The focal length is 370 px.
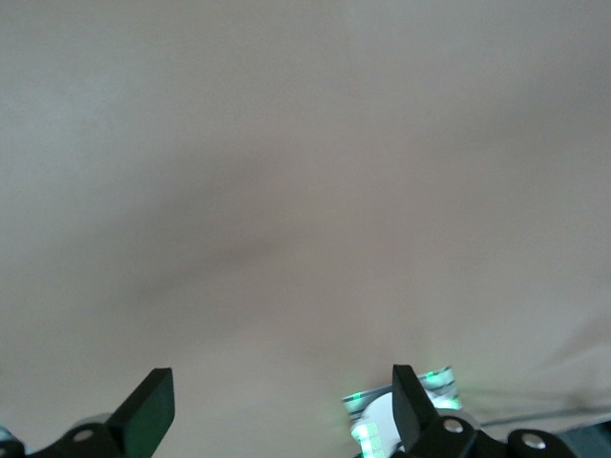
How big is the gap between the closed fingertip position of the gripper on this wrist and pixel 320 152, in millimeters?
339

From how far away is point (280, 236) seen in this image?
506mm

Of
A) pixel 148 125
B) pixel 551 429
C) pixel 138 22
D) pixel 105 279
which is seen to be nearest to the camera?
pixel 138 22

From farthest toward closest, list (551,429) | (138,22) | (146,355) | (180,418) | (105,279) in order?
1. (551,429)
2. (180,418)
3. (146,355)
4. (105,279)
5. (138,22)

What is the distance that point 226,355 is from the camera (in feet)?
1.935

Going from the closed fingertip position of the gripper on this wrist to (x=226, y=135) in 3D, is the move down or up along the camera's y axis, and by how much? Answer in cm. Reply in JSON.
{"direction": "up", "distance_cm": 18.0}

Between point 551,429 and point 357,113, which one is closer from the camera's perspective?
point 357,113

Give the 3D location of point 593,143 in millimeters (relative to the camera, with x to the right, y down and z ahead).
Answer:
(367, -115, 472)

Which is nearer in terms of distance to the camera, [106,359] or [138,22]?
[138,22]

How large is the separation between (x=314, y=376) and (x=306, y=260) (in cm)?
22.5

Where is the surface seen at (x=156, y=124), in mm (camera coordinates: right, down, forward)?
(-180, -129, 435)

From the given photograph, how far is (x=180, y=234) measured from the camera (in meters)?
0.497

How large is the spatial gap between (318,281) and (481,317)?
0.894 ft

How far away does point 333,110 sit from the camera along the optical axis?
0.439 meters

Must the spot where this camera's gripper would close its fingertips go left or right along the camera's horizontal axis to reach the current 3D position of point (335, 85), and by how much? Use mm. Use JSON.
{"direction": "right", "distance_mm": 42}

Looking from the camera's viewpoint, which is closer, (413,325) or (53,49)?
(53,49)

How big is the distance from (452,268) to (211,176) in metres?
0.364

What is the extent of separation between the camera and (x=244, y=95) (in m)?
0.427

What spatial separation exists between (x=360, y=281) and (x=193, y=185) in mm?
269

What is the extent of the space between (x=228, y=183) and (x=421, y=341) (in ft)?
1.292

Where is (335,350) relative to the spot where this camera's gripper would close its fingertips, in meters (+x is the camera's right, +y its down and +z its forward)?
(0.054, 0.128, 0.435)

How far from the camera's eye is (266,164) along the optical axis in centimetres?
46.3

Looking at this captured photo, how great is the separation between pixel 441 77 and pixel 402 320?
35.2 centimetres

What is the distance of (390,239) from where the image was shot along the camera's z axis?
1.697ft

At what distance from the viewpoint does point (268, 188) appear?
47.6 centimetres

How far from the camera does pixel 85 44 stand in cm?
39.6

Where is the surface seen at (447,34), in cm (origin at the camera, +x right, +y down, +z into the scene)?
(15.5, -22.2, 41.0)
